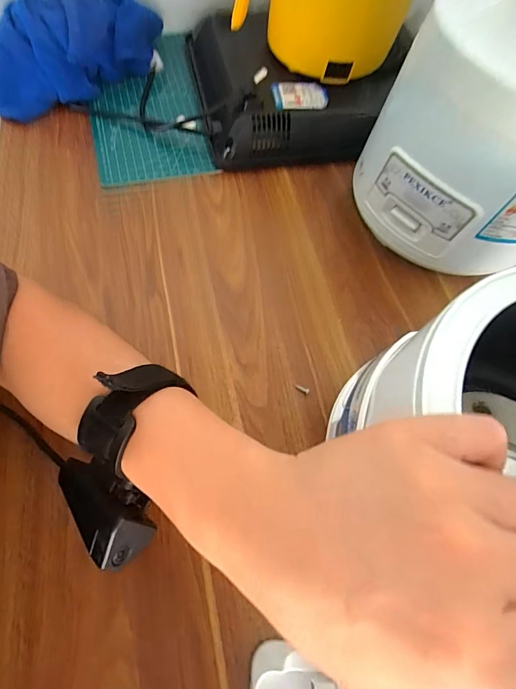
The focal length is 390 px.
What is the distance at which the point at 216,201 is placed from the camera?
43.2cm

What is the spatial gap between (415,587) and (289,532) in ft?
0.150

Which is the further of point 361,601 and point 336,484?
point 336,484

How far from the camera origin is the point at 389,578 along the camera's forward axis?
0.466 ft

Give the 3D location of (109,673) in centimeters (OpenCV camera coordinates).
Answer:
(-10.0, 21.4, 27.0)

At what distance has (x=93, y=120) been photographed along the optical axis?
1.509ft

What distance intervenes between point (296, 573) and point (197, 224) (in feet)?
1.158

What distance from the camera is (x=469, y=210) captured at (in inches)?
13.13

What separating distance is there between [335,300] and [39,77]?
0.468m

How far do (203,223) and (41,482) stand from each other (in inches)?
11.53

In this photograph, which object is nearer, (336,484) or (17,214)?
(336,484)

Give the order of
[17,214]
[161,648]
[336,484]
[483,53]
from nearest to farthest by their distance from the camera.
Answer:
[336,484], [161,648], [483,53], [17,214]

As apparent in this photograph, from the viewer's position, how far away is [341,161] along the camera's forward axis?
0.481m

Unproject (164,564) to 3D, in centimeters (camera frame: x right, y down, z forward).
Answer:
(-7.0, 15.7, 29.3)

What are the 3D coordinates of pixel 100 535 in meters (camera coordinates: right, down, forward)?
(-0.087, 0.102, 0.214)

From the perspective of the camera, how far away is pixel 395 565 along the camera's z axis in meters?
0.143

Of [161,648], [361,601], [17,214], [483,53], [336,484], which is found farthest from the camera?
[17,214]

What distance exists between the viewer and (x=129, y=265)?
394 millimetres

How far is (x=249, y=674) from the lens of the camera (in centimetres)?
28.6

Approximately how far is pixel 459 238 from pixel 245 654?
1.213ft

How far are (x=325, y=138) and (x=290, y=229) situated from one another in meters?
0.135

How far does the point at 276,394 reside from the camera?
35.8cm

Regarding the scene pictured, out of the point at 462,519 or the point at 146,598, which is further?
the point at 146,598
